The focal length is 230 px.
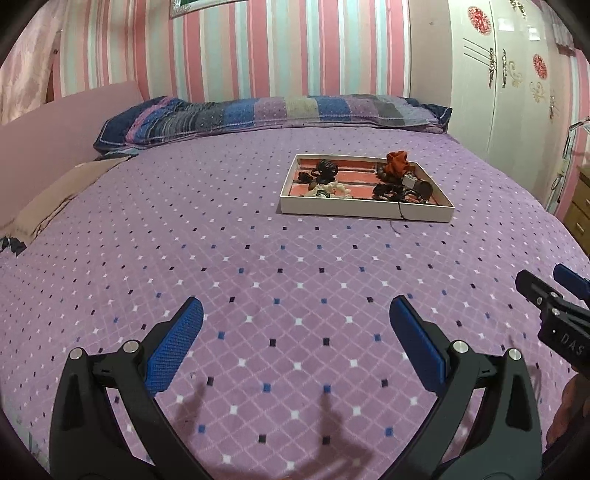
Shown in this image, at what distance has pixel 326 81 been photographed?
1419 millimetres

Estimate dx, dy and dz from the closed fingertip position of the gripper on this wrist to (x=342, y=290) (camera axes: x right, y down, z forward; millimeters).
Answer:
(56, 29, 129)

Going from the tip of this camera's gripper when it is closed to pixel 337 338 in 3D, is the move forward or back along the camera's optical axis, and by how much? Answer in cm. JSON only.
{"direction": "forward", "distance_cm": 7.7}

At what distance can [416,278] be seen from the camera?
266 millimetres

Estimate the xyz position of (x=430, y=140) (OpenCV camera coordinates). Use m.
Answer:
(0.644, -0.450, 0.875)

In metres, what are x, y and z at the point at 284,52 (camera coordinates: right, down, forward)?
(-0.078, -1.349, 1.276)

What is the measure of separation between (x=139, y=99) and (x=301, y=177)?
6.209ft

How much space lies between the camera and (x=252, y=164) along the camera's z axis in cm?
60.9

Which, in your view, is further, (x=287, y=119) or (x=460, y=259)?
(x=287, y=119)

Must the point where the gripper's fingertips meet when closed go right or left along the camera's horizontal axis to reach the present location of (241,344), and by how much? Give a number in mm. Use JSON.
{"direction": "left", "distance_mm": 52}

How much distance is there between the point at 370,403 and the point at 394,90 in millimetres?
1958

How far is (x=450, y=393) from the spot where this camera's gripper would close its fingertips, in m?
0.100

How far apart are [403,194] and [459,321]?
0.929 feet

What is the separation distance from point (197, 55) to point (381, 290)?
6.453ft

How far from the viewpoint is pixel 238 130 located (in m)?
1.030

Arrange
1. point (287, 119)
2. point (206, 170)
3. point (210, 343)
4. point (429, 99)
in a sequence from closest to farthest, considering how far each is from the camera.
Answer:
1. point (210, 343)
2. point (206, 170)
3. point (287, 119)
4. point (429, 99)

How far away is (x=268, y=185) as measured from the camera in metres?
0.499

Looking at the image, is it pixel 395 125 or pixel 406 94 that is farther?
pixel 406 94

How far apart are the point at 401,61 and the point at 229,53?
4.380 feet

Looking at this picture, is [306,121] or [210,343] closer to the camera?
[210,343]

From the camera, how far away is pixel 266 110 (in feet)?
3.353

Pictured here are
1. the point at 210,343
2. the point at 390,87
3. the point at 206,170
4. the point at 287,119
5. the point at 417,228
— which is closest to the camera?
the point at 210,343

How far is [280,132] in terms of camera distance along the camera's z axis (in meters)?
0.958

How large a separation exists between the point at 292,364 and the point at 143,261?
27.4cm

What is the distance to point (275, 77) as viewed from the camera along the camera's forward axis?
140.4 centimetres

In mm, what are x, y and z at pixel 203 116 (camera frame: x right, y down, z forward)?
(-489, -640, 1038)

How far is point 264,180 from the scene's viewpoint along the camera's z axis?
0.519 metres
